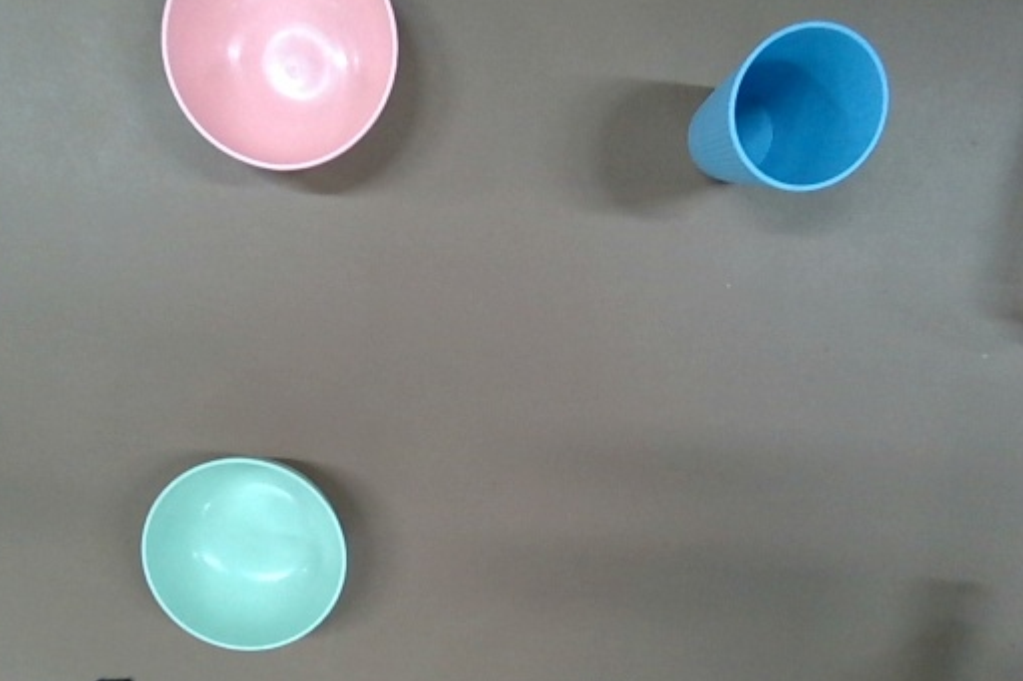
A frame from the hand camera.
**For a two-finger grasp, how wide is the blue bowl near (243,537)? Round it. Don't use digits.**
Five inches.

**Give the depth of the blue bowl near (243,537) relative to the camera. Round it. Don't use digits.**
Twenty-two inches.

